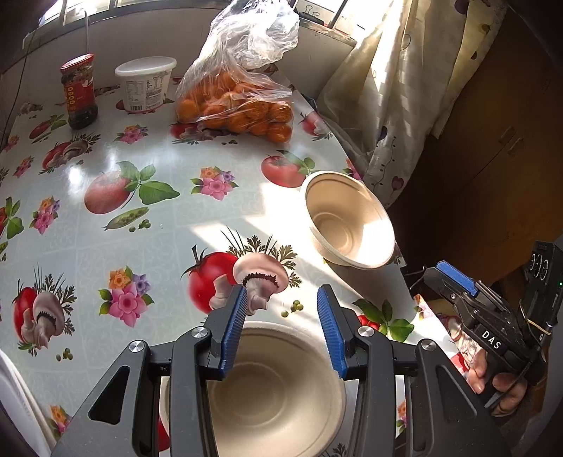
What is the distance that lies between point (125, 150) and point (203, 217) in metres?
0.173

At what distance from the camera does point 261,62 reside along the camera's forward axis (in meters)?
0.215

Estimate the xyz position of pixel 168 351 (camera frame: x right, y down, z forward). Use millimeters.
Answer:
(-45, 46, 69)

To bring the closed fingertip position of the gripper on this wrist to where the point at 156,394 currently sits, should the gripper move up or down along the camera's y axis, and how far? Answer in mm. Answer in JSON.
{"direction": "down", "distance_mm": 28}

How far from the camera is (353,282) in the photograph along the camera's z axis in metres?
0.251

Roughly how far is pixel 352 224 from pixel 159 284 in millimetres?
247

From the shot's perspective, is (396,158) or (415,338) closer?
(415,338)

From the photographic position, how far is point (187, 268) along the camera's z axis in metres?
0.195

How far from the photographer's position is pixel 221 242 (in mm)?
222

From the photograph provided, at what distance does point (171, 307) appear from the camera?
0.565 ft

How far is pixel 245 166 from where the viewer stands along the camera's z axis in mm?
290

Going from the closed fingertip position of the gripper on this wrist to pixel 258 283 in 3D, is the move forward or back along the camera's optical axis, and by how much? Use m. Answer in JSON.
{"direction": "forward", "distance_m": 0.082}

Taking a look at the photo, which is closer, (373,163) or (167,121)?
(167,121)

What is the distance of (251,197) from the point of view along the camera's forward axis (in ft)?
0.868

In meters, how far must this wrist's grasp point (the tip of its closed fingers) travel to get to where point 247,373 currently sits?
0.094

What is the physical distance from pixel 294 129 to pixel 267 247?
26.5 cm

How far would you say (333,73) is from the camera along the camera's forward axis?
0.489 metres

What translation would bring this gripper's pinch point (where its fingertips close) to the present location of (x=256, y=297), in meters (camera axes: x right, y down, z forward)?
(-0.023, 0.025, 0.074)

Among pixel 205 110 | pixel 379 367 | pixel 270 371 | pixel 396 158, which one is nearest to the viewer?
pixel 379 367

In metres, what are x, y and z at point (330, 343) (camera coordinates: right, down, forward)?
(0.022, 0.047, 0.085)

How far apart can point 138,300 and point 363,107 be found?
2.152ft

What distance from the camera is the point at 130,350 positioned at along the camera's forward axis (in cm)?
6.1

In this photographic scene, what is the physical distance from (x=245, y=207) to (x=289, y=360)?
17.5 centimetres

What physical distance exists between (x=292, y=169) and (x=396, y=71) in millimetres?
388

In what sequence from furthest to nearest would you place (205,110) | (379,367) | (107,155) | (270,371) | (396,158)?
(396,158) → (205,110) → (107,155) → (270,371) → (379,367)

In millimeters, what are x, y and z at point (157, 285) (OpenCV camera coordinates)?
(-115, 46, 176)
